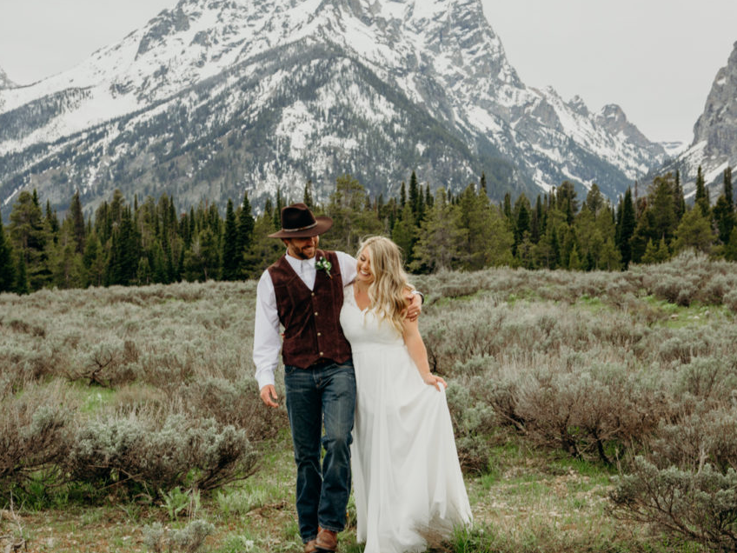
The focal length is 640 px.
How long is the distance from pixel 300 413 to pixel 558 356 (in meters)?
5.63

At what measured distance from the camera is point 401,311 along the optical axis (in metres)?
4.35

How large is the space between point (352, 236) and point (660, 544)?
55850 millimetres

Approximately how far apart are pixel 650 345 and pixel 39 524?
8.44 meters

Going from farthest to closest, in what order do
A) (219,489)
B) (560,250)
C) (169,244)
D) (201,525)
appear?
(169,244) > (560,250) > (219,489) > (201,525)

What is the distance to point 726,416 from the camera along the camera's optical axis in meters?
5.55

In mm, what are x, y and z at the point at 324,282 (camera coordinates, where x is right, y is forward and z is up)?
(-301, 4406, -37)

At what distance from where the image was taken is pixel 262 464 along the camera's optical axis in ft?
22.1

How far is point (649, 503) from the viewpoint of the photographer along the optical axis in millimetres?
4147

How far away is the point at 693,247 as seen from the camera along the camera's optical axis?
44770 millimetres

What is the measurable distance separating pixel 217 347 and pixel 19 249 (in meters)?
53.0

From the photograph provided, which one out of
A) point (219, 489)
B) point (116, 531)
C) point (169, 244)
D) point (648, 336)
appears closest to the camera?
point (116, 531)

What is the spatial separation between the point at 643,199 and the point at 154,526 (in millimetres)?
68091

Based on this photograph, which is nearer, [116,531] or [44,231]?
[116,531]

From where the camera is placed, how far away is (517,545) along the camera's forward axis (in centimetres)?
404

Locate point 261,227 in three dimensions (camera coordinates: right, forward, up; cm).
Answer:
(-977, 5830, 448)

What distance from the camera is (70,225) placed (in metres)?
77.8

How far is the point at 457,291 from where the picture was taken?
68.6 feet

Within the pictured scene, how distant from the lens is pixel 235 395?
753 cm

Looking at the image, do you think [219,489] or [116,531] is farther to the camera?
[219,489]

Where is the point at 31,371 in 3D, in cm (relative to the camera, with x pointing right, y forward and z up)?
(-517, 986, -146)

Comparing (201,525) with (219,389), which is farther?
(219,389)

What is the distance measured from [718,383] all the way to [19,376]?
9439 millimetres
